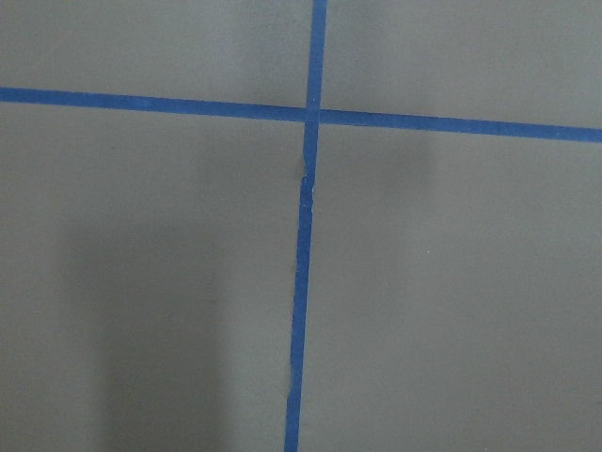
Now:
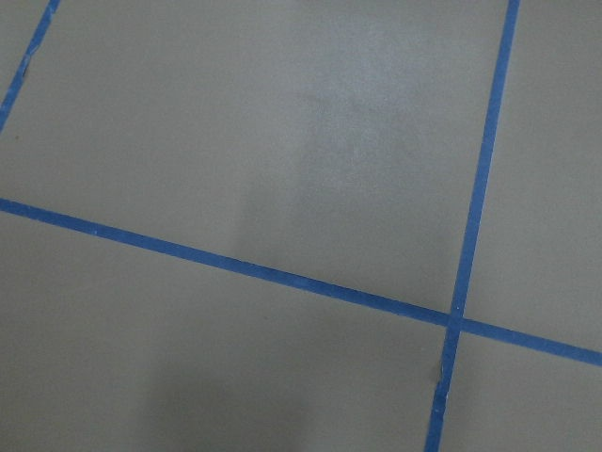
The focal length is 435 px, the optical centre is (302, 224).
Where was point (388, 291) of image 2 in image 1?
[237, 96]
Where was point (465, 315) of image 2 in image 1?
[321, 106]
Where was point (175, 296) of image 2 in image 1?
[10, 143]
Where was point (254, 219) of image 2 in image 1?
[76, 43]
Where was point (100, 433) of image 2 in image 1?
out of view
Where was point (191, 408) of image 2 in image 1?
[57, 251]
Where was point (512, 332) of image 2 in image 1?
[371, 115]
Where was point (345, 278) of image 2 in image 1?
[190, 90]
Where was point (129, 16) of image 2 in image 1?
out of view
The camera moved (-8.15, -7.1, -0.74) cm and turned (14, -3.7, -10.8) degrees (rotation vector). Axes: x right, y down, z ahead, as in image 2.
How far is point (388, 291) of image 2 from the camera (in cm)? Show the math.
In image 1: (237, 96)
Lens distortion: small
Corrected for the turn = (237, 96) rotated by (-14, 3.7, 10.8) degrees = (282, 199)
Disparity in x = 282 - 388 = -106 px
Pixels from centre = 282 - 302 = -20 px
Depth = (focal length * move right - pixels from centre * move ahead) / disparity = (435 * (-8.15) - (-20) * (-0.74)) / (-106) = (-3545.25 - 14.8) / (-106) = -3560.05 / (-106) = 33.6 cm
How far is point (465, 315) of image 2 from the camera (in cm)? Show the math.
In image 1: (321, 106)
Lens distortion: small
Corrected for the turn = (321, 106) rotated by (-14, 3.7, 10.8) degrees = (360, 222)
Disparity in x = 360 - 465 = -105 px
Pixels from centre = 360 - 302 = 58 px
Depth = (focal length * move right - pixels from centre * move ahead) / disparity = (435 * (-8.15) - 58 * (-0.74)) / (-105) = (-3545.25 - (-42.92)) / (-105) = -3502.33 / (-105) = 33.4 cm
